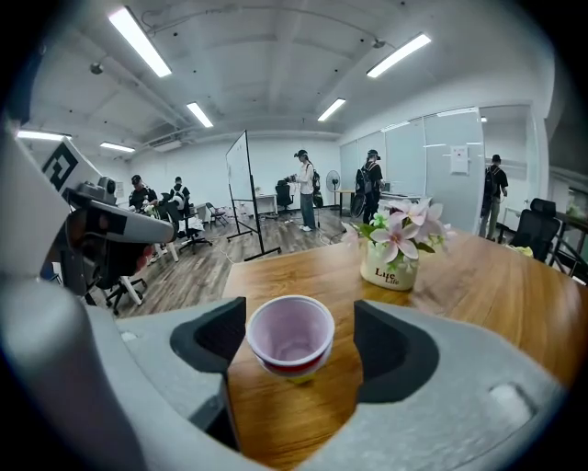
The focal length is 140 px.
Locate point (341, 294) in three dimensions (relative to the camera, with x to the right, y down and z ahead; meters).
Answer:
(0.089, 0.127, 0.256)

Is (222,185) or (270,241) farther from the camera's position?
(222,185)

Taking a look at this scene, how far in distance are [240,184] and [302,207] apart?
1.36 metres

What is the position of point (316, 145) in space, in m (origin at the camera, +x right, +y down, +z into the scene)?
(0.726, -3.169, 4.633)

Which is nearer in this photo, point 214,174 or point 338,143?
point 214,174

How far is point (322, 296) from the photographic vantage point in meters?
0.26

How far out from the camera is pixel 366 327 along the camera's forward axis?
0.06 m

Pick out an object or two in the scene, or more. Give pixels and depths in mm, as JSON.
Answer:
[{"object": "cup", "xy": [289, 335], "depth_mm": 144}]

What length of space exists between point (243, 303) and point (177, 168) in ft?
18.61

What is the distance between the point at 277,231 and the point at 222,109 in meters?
4.19

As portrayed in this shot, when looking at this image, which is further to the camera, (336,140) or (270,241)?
(336,140)

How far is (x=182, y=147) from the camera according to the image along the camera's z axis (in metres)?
3.42

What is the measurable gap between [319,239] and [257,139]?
402.7cm

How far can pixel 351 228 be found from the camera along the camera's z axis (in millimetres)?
289

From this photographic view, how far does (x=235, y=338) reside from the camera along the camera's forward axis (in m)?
0.07

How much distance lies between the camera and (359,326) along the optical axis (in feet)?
0.23

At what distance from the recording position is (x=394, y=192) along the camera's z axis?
2.41m

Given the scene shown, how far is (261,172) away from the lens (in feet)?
14.46
